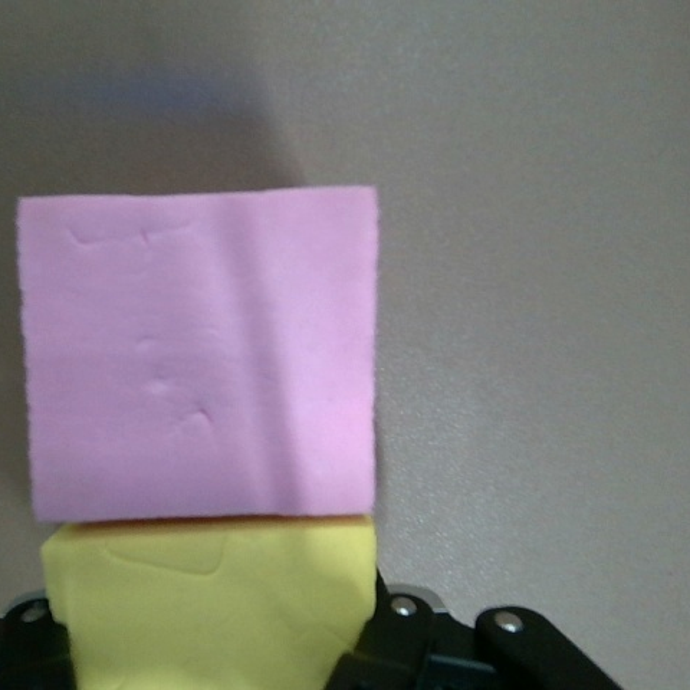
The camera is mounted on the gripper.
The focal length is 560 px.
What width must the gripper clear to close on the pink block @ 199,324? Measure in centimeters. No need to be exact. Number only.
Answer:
6
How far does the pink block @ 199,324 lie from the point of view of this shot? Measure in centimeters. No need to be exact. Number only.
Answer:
10
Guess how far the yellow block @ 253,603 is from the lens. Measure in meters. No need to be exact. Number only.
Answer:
0.10
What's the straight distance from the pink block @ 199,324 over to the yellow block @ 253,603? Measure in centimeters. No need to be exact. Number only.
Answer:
5
